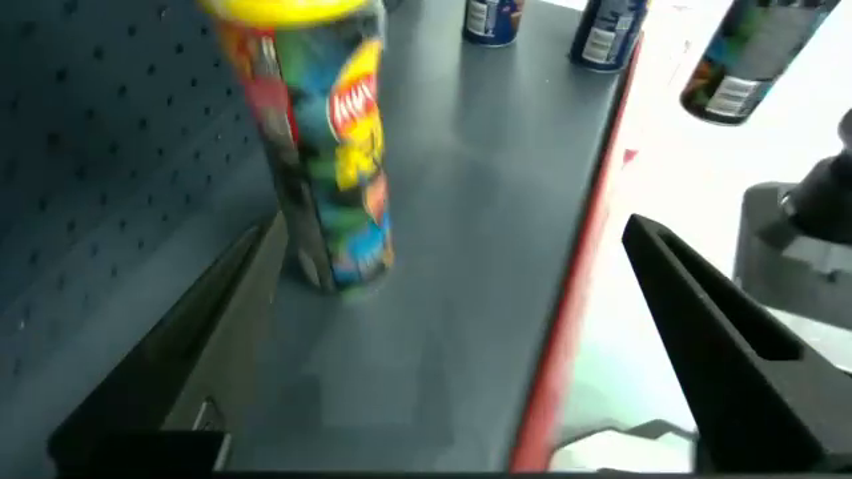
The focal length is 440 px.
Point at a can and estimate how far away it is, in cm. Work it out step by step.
Location: (767, 28)
Endpoints: (721, 24), (784, 72)
Size in the image = sqrt((784 - 721)^2 + (72 - 24)^2) = 79 px
Physical size ≈ 6.7 cm
Distance = focal length * physical size / size in the image = 440 * 6.7 / 79 = 37.3 cm
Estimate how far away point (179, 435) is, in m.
0.064
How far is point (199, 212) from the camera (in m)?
0.346
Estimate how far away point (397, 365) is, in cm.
28.1
